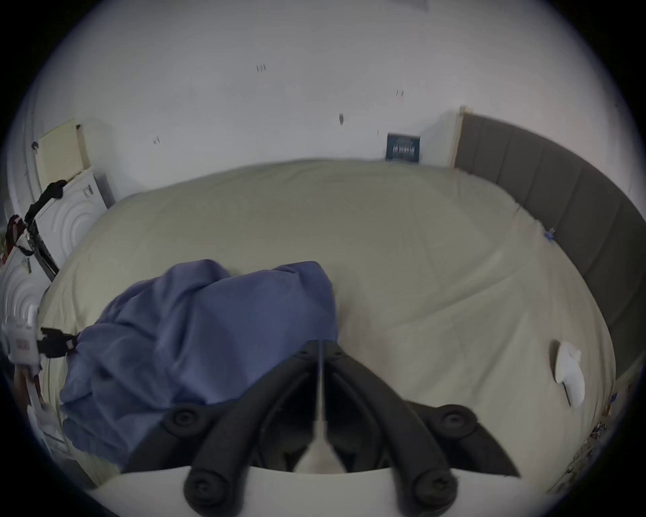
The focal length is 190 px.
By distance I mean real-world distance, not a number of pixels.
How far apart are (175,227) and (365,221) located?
450mm

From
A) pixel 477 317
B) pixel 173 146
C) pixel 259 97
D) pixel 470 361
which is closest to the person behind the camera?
pixel 470 361

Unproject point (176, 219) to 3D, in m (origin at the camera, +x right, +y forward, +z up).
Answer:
(-0.394, 0.409, 0.104)

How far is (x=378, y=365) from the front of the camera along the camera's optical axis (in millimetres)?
169

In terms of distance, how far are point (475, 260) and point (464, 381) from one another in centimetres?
20.6

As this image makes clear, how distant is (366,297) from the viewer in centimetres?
22.9

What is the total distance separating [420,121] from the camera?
2.238ft

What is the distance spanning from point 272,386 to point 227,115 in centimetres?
99.7

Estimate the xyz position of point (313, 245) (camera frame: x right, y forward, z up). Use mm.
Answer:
(-16, 306, 21)

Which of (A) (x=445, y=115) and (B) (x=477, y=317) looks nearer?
(B) (x=477, y=317)

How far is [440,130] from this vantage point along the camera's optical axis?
0.699m

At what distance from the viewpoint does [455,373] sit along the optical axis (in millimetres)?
150

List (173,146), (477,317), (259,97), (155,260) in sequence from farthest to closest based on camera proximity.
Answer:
(173,146) → (259,97) → (155,260) → (477,317)

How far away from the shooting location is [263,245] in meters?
0.309

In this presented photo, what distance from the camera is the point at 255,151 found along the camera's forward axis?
2.528ft

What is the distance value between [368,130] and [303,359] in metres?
0.933

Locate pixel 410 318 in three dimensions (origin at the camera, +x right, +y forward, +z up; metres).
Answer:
(0.104, 0.204, -0.070)

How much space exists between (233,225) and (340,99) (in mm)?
724

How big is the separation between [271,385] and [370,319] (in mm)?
164

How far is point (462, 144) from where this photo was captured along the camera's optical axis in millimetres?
632

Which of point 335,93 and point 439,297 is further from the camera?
point 335,93

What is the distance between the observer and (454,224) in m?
0.335
